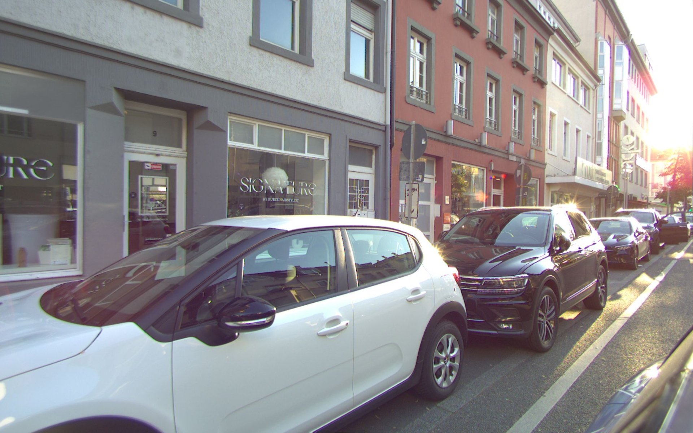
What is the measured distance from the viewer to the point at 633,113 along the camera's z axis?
3333 centimetres

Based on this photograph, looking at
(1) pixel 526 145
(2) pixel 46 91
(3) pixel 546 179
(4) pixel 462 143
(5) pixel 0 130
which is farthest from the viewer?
(3) pixel 546 179

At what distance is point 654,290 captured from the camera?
704cm

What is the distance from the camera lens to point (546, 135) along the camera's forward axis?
17110 millimetres

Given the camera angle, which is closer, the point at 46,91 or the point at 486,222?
the point at 46,91

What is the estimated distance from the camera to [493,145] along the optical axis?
13.0 metres

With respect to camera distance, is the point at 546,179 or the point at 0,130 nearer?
the point at 0,130

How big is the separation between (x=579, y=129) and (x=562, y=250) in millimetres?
21555

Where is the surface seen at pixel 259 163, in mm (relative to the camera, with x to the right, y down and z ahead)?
(-2478, -1401, 10742)

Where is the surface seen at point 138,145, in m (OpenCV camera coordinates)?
(-3.26, -1.03, 5.72)

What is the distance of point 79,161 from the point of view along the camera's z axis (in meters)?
4.83

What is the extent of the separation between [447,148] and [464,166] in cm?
215

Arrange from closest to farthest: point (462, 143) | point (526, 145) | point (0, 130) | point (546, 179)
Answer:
point (0, 130) < point (462, 143) < point (526, 145) < point (546, 179)

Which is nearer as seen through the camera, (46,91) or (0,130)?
(46,91)

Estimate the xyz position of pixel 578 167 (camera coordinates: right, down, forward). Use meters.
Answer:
(11.09, -2.03, 16.81)

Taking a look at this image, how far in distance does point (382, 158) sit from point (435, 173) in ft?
9.81

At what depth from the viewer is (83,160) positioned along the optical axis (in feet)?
15.9

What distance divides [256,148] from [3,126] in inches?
207

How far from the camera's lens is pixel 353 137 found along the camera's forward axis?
825 cm

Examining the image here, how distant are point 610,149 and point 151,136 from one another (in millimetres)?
31263

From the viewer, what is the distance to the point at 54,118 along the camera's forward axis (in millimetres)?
4655

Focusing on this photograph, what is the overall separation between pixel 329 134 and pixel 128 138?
3.85 metres

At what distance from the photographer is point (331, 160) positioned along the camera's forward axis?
787 cm
